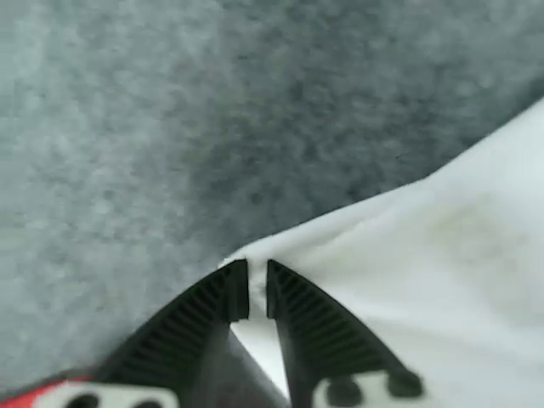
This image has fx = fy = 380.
- dist the spot at pixel (76,70) to the spot at pixel (331,281) (m): 0.11
- the spot at pixel (76,70) distance to camera (m): 0.13
- depth reading for the spot at pixel (131,240) (m): 0.14
- Euclidean distance the spot at pixel (131,240) to the spot at pixel (297,280) (m): 0.06
- lens-to-spot at pixel (297,280) distance (m): 0.11
- the spot at pixel (59,18) to the spot at pixel (527,339) straight line (m): 0.18
- camera-nearest of the spot at pixel (43,255) and the spot at pixel (331,281): spot at pixel (331,281)
- distance camera to the spot at pixel (527,339) (m): 0.11
